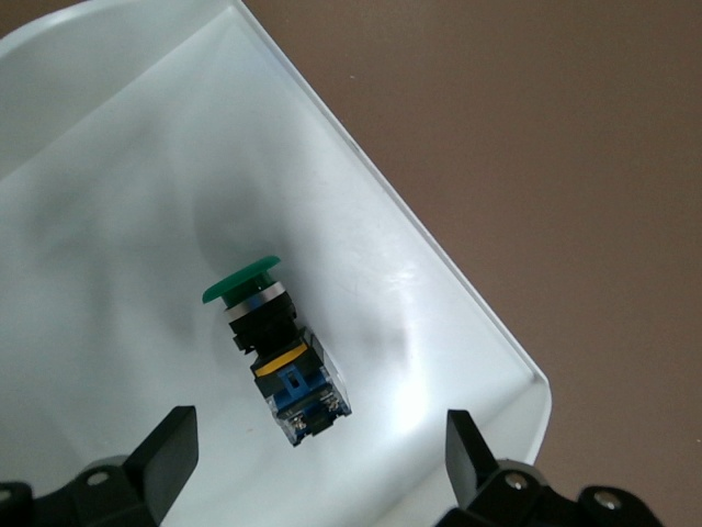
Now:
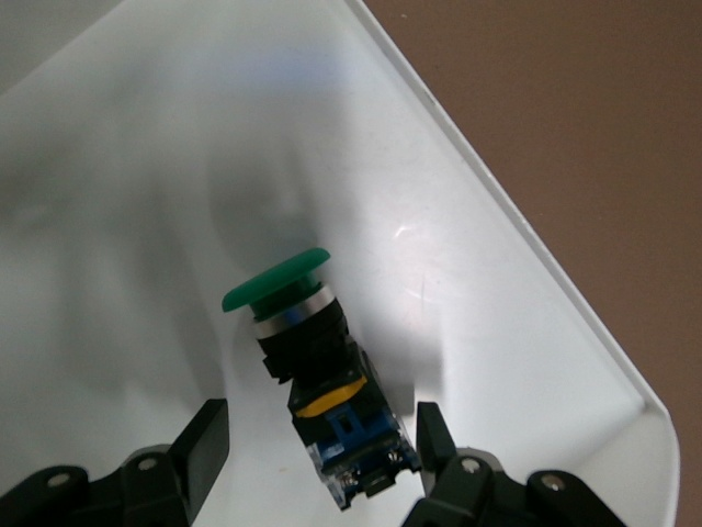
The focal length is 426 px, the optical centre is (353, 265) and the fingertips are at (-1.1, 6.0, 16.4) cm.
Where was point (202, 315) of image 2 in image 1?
[189, 307]
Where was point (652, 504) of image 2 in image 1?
[526, 442]
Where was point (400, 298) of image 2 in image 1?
[340, 292]
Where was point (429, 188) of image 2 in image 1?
[359, 211]
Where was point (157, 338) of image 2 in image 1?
[155, 327]
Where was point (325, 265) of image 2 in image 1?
[278, 267]
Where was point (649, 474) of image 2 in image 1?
[529, 423]
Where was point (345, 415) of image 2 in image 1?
[292, 373]
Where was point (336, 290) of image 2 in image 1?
[290, 288]
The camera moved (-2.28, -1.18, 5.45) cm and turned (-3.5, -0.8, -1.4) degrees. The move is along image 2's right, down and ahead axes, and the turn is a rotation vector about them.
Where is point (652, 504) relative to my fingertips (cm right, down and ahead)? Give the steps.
Match in image 1: (526, 442)
Lens distortion: small
With the camera's turn undone = (526, 442) rotated by (3.5, 0.8, 1.4) degrees = (525, 417)
Shift in x = 525 - 652 = -127 px
Pixels from centre = 525 - 353 = 172 px
Depth = (focal length * move right - pixels from centre * move ahead) / shift = (426 * (-2.28) - 172 * 5.45) / (-127) = (-971.28 - 937.4) / (-127) = -1908.68 / (-127) = 15.0 cm
Right of the camera = (x - centre x) * depth / focal length = (652 - 353) * 15.0 / 426 = 10.5 cm
Down from the camera = (y - centre y) * depth / focal length = (504 - 265) * 15.0 / 426 = 8.4 cm
Offset = (right, down, depth) - fingertips = (10.5, 8.4, 15.0) - (-1.1, 6.0, 16.4) = (11.6, 2.4, -1.4) cm
Would closing now pinch that exact spot? no
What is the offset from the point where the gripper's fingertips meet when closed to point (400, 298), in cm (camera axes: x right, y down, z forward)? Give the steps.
Match in image 1: (340, 292)
Lens distortion: small
With the camera's turn undone = (340, 292) rotated by (3.5, 0.8, 1.4) degrees = (346, 266)
Shift in x = 346 - 400 = -54 px
Pixels from centre = 346 - 353 = -7 px
Depth = (focal length * move right - pixels from centre * move ahead) / shift = (426 * (-2.28) - (-7) * 5.45) / (-54) = (-971.28 - (-38.15)) / (-54) = -933.13 / (-54) = 17.3 cm
Right of the camera = (x - centre x) * depth / focal length = (400 - 353) * 17.3 / 426 = 1.9 cm
Down from the camera = (y - centre y) * depth / focal length = (298 - 265) * 17.3 / 426 = 1.3 cm
Offset = (right, down, depth) - fingertips = (1.9, 1.3, 17.3) - (-1.1, 6.0, 16.4) = (3.0, -4.7, 0.9) cm
Would closing now pinch that exact spot? no
